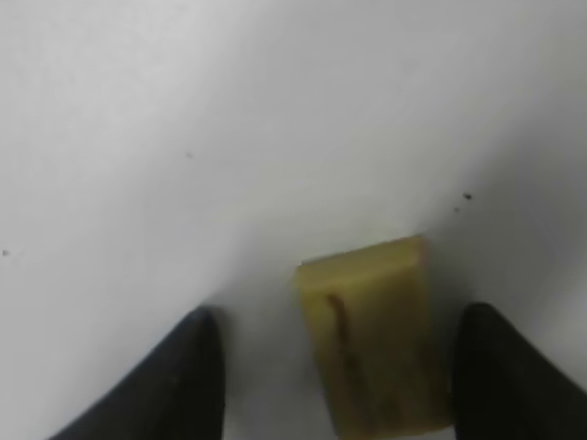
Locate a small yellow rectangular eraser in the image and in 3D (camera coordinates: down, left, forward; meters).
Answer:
(371, 342), at (0.020, -0.013, 0.108)

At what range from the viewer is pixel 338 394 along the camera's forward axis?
0.365 feet

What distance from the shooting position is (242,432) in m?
0.118

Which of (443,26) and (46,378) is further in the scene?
(46,378)

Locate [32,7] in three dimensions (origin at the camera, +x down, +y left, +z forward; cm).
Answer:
(-3.0, 3.7, 9.6)

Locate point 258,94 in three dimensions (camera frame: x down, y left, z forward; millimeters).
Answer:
(-19, 5, 98)

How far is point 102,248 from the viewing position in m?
0.107

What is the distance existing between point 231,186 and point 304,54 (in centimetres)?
2.3

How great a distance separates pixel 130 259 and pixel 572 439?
7.0 centimetres

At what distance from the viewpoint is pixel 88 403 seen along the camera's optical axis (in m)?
0.120

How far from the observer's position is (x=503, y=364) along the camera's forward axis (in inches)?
3.65

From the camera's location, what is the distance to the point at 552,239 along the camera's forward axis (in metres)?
0.102

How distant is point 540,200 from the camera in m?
0.100

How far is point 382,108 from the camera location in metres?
0.097

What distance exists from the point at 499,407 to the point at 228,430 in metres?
0.050
